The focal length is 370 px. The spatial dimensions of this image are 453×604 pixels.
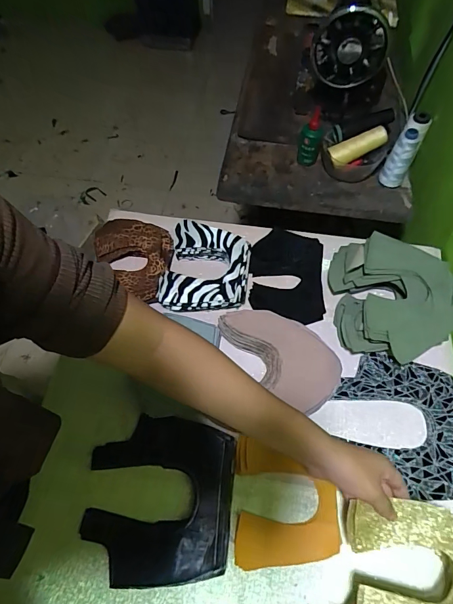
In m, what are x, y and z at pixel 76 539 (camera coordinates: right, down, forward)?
(-0.186, 0.295, 0.459)

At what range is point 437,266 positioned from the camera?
22.51 inches

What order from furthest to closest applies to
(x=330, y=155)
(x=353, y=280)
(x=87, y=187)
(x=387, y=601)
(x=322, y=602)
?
(x=87, y=187) → (x=330, y=155) → (x=353, y=280) → (x=322, y=602) → (x=387, y=601)

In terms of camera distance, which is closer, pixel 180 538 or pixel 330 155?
pixel 180 538

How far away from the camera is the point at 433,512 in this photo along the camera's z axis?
0.395 meters

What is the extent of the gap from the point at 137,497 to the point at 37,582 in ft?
0.462

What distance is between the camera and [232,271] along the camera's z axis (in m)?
0.600

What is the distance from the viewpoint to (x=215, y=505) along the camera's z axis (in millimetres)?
464

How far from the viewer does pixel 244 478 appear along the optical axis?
489 mm

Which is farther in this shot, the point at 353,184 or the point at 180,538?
the point at 353,184

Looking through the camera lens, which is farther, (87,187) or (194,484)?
(87,187)

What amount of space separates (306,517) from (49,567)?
1.046ft

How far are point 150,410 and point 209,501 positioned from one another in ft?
0.475

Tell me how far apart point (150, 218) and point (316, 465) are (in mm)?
501

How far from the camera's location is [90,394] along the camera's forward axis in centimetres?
53.9

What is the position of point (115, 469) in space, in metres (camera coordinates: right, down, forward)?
(-0.148, 0.223, 0.493)

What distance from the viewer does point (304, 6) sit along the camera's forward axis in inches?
40.99

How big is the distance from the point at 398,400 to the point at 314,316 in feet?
0.572

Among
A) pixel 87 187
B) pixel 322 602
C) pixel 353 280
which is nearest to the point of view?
pixel 322 602

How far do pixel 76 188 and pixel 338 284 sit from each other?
4.908ft

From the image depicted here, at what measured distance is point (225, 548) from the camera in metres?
0.442

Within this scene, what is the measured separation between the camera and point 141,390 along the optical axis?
54.3cm

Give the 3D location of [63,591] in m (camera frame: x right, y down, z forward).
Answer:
(-0.191, 0.340, 0.434)
